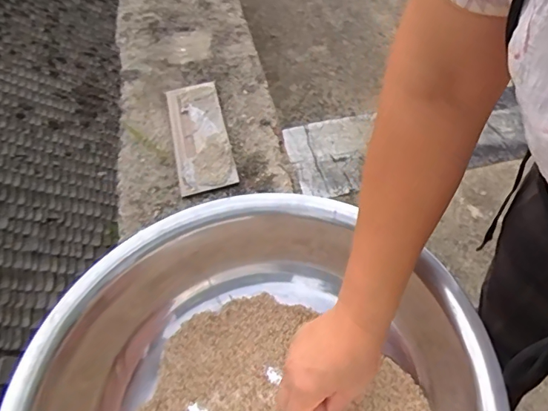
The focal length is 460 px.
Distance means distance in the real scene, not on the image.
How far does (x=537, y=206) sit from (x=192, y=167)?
43.8 cm

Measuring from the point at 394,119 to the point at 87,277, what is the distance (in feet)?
1.014

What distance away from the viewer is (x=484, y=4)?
24.2cm

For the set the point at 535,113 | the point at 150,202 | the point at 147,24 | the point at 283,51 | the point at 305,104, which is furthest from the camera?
the point at 283,51

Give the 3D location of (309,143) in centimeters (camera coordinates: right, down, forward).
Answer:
(12.2, -20.7, 153.8)

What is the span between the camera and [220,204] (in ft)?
1.575

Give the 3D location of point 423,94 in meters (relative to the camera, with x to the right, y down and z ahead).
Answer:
(0.102, -0.075, 0.305)

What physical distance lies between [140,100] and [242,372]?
50.0 centimetres

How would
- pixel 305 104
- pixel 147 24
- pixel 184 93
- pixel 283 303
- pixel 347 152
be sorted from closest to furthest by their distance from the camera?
1. pixel 283 303
2. pixel 184 93
3. pixel 147 24
4. pixel 347 152
5. pixel 305 104

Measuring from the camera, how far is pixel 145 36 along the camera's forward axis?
0.902 metres

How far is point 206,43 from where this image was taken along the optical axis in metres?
0.863

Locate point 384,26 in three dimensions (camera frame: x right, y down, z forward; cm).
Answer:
(49.2, -79.5, 200.7)

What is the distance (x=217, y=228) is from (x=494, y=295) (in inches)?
14.89

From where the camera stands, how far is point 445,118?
31.0 centimetres

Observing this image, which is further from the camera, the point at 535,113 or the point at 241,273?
the point at 241,273

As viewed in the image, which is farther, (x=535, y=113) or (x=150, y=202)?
(x=150, y=202)

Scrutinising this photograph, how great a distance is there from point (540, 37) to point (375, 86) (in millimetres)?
1562

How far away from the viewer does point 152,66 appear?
0.842m

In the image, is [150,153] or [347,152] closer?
[150,153]

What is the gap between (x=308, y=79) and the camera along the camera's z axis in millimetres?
1761

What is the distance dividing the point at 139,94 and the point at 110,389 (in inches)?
20.05

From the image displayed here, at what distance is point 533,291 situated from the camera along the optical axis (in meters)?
0.486

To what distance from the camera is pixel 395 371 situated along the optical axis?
44.0cm
